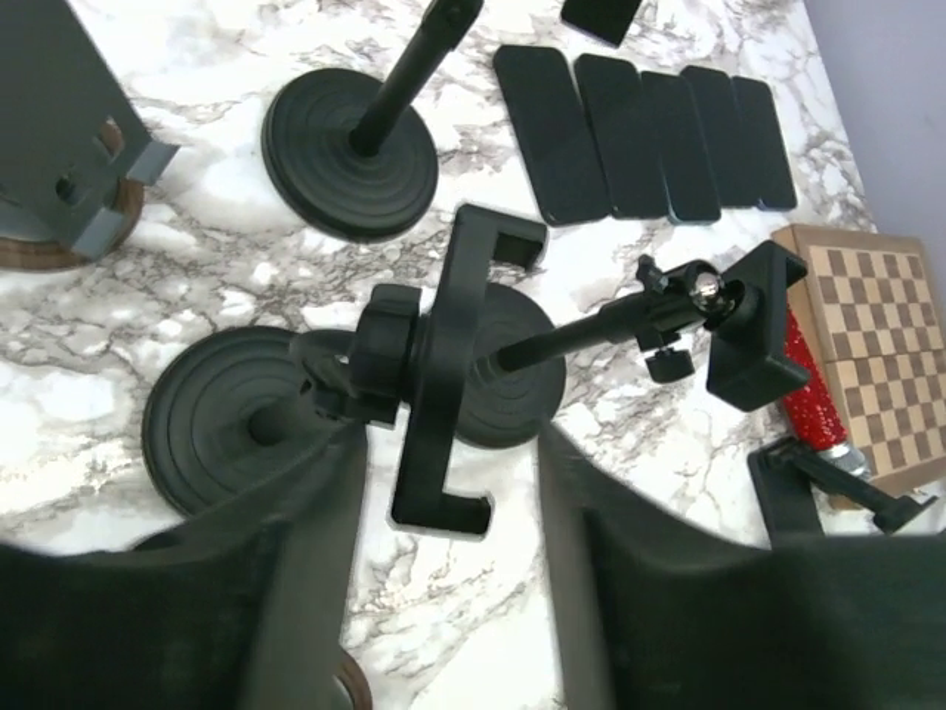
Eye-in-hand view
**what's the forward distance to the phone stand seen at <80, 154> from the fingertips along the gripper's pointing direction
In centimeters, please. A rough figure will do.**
14

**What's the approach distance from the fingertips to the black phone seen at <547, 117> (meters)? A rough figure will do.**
0.36

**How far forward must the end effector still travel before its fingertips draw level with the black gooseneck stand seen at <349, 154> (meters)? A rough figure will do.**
0.24

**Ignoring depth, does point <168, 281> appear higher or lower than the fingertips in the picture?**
Higher

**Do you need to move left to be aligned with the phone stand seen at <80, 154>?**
Yes

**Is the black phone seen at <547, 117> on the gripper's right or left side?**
right

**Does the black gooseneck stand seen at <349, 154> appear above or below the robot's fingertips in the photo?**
Above

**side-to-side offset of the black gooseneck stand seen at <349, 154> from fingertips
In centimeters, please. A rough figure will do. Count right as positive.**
-7

